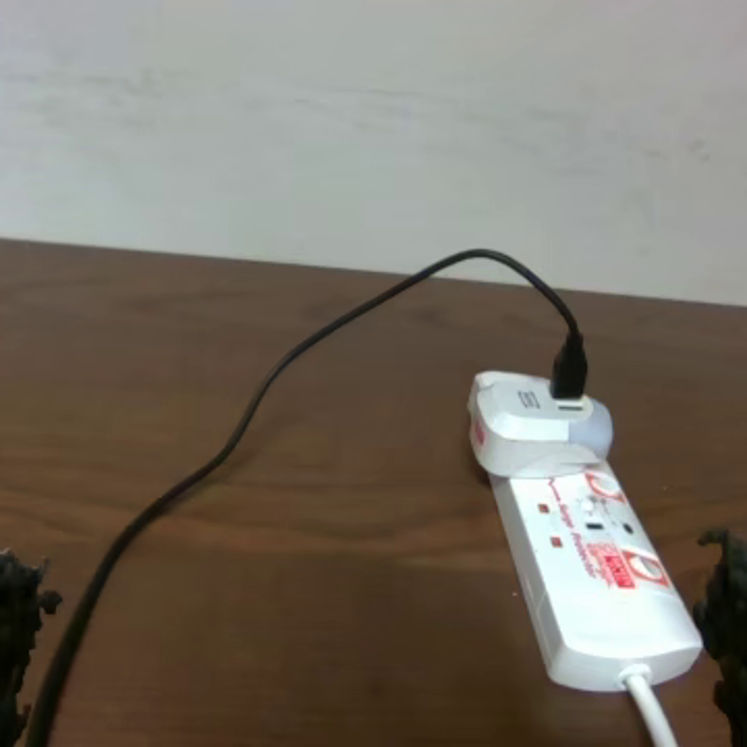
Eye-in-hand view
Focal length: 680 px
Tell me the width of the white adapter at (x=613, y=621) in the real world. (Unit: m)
roughly 0.061 metres
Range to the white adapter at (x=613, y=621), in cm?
roughly 27.0 centimetres
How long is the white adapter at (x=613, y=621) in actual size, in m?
roughly 0.156 metres
